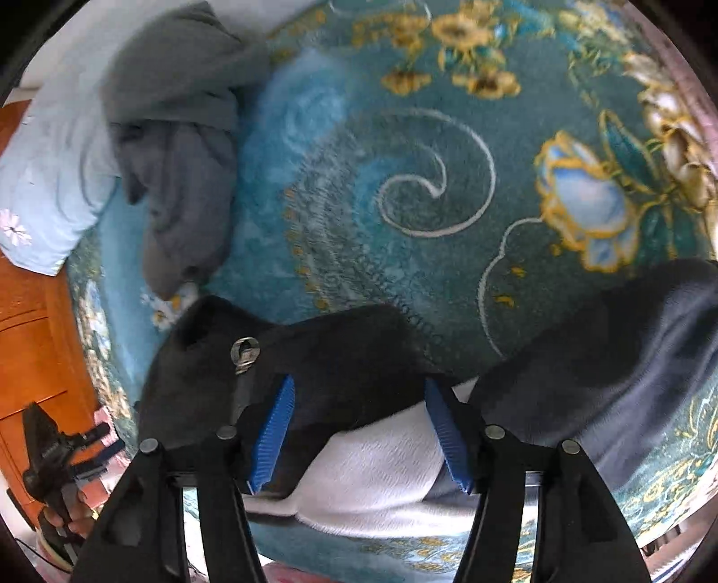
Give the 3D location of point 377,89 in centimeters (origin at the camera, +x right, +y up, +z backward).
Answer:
(1.3, 14.6, -14.2)

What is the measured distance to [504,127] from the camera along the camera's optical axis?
12.0cm

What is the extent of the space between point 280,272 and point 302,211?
0.155 ft

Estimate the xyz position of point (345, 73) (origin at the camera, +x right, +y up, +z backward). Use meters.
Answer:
(-0.009, 0.169, -0.146)

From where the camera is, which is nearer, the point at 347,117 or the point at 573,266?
the point at 573,266

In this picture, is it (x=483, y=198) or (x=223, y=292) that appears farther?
(x=223, y=292)

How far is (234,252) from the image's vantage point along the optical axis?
209 millimetres

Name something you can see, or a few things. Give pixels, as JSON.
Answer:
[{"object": "wooden cabinet", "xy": [31, 337]}, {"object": "pale blue pillow", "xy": [49, 193]}, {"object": "jacket", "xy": [341, 372]}]

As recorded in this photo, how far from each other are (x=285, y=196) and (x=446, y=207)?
0.11 metres

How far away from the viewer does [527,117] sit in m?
0.11

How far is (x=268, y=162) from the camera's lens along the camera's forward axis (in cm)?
18.2

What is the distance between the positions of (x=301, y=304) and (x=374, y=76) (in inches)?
6.85

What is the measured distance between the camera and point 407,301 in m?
0.17

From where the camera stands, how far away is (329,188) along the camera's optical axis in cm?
16.9

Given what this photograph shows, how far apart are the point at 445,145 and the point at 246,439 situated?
173 millimetres

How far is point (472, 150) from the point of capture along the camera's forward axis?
132 mm

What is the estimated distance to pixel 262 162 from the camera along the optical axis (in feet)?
0.60

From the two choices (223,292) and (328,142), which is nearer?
(328,142)
